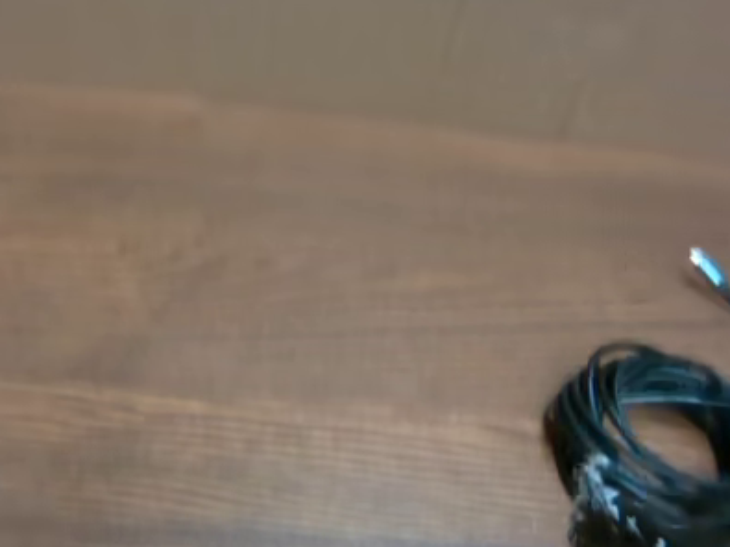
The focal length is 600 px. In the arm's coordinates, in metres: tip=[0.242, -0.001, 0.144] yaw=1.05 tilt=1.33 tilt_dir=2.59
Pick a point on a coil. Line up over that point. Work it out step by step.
Coil: pixel (681, 433)
Where the gripper would land: below the image
Offset right in the image ≈ 0.235 m
Offset up in the image ≈ 0.152 m
Image right, in the arm's axes = (cos(yaw), sin(yaw)) = (cos(1.05), sin(1.05)) = (0.498, 0.867)
Image up, in the arm's axes = (-sin(yaw), cos(yaw)) = (-0.867, 0.498)
Move = offset right × image right + offset up × image up = 0.235 × (0.498, 0.867) + 0.152 × (-0.867, 0.498) = (-0.015, 0.279) m
New position = tip + move = (0.242, -0.001) + (-0.015, 0.279) = (0.227, 0.278) m
Length of the move = √((-0.015)² + 0.279²) = 0.279 m
Already lined up (within 0.02 m)? 0.279 ≥ 0.02, so no
